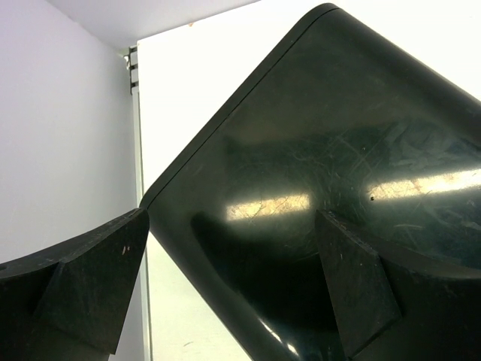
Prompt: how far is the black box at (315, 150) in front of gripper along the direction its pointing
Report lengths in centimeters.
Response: 3.1 centimeters

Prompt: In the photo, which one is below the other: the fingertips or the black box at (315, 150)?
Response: the fingertips

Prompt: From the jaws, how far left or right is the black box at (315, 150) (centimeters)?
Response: 4.5 centimeters right

